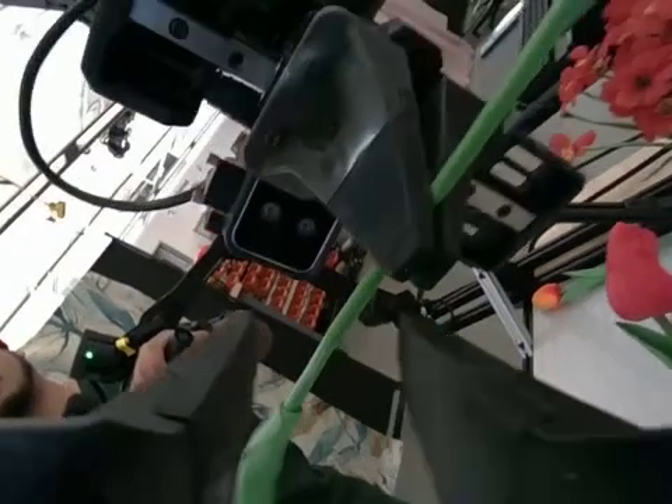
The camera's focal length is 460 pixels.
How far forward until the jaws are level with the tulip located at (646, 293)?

0.091 meters

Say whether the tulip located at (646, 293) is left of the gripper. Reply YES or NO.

NO

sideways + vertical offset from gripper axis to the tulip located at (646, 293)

right by 0.153 meters, down by 0.032 meters

